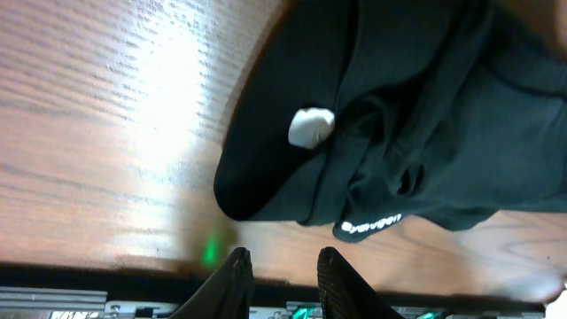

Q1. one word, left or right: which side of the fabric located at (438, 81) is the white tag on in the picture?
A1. Left.

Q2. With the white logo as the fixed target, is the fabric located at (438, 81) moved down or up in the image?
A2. Down.

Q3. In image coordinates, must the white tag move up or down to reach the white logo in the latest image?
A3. Down.

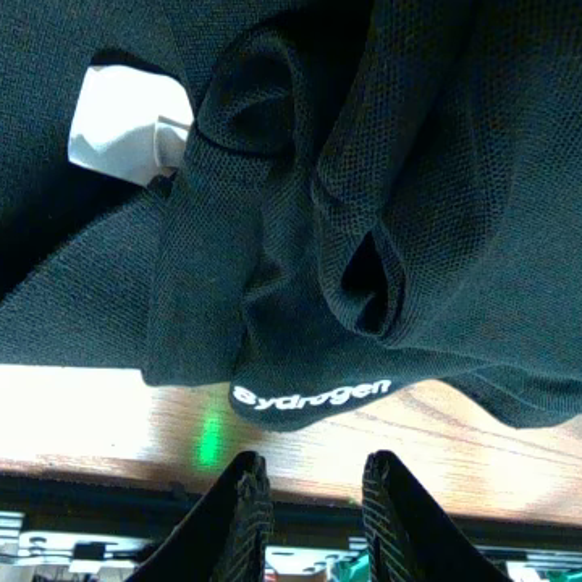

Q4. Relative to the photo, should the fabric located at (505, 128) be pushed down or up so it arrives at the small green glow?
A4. Down.

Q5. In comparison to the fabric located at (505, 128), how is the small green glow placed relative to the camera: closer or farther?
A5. Farther.

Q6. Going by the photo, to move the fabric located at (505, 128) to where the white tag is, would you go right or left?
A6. Left.

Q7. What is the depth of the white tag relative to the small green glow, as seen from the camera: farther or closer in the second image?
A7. Closer.

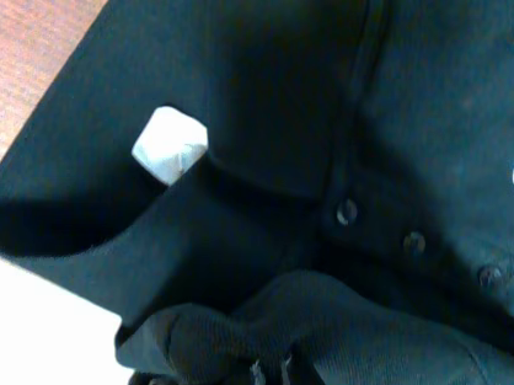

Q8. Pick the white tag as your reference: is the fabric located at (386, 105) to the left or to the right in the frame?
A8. Right.

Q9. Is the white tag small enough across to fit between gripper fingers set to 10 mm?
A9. No.

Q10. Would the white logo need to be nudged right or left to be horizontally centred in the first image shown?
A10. Left.

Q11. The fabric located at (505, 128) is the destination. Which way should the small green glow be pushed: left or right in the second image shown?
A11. Right.

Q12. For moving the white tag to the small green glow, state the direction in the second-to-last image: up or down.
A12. Down.

